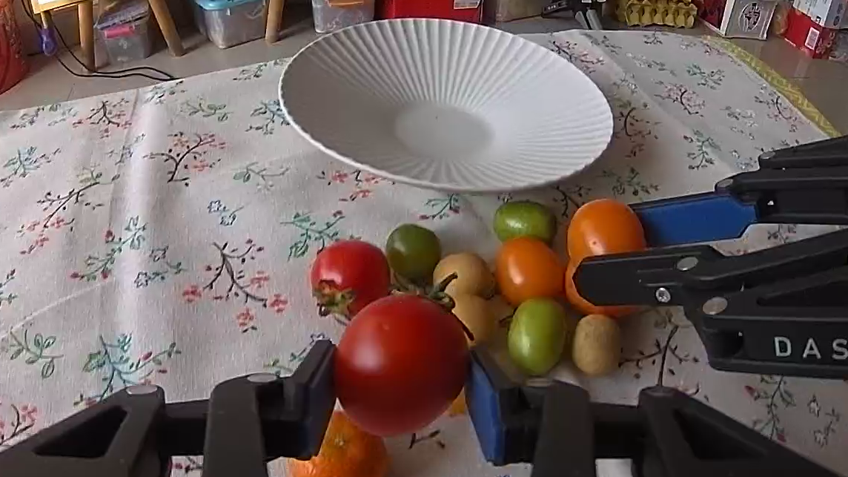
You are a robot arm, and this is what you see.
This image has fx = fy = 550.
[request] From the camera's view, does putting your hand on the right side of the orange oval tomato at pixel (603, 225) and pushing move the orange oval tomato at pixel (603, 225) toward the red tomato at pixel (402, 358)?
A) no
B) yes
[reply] B
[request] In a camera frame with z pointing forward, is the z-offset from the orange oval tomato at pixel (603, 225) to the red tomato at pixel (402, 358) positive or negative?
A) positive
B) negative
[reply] B
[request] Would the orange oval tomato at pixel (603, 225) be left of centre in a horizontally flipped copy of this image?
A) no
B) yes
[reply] B
